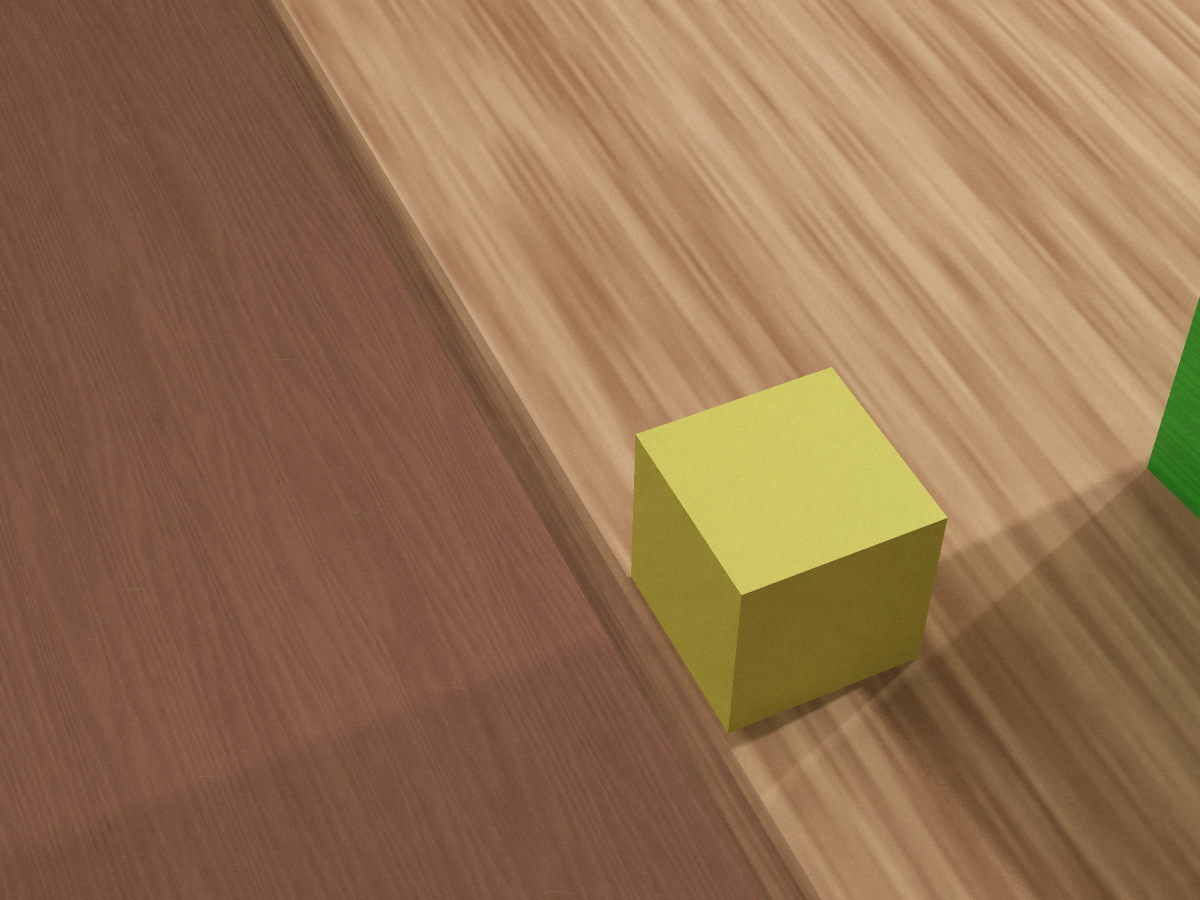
Give me the direct distance from the cube at [783, 546] to the spot at pixel [63, 509]. Roughly is fine. Answer: 131 centimeters
Find the depth of the cube at [783, 546]. Roughly is fine. Answer: 42 centimeters
I'd like the distance from the camera to the spot at pixel [808, 668]. Roughly is fine. Answer: 44 centimeters
What depth does the camera see the spot at pixel [661, 551] at? Roughly is fine. Answer: 45 centimeters
Would you say the spot at pixel [483, 796] is behind the spot at pixel [21, 171], depth-wise, from the camera's view? Yes or no? Answer: no
How much distance separates the camera from the spot at pixel [680, 446]? Roughly is fine. Answer: 43 centimeters
